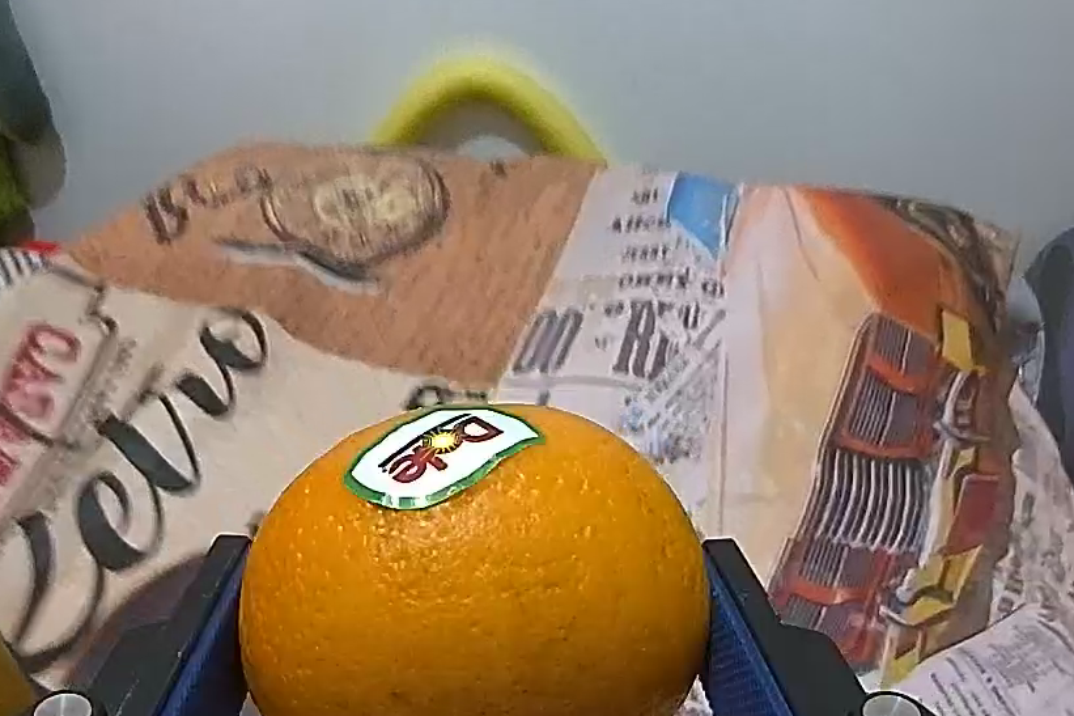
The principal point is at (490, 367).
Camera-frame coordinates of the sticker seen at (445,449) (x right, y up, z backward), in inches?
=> -0.1, -0.4, -3.6
